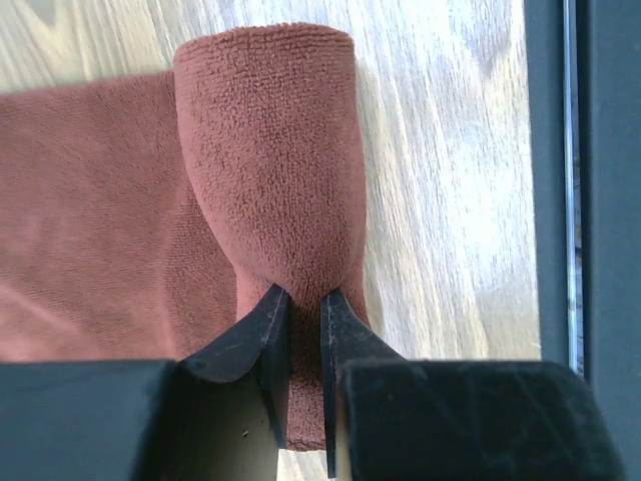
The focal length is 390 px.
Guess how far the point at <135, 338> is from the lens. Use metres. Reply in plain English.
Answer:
In this image, the depth of the point at <135, 338> is roughly 0.199 m.
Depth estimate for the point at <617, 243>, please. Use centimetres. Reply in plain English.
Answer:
The range from the camera to the point at <617, 243> is 16.7 cm.
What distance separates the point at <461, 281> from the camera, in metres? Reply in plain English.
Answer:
The point at <461, 281> sits 0.178 m from the camera.
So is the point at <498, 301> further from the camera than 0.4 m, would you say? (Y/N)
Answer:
N
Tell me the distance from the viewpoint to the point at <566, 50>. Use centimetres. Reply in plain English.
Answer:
Along the camera's viewing axis, the point at <566, 50> is 14.9 cm out.
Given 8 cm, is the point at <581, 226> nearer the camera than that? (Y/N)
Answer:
N
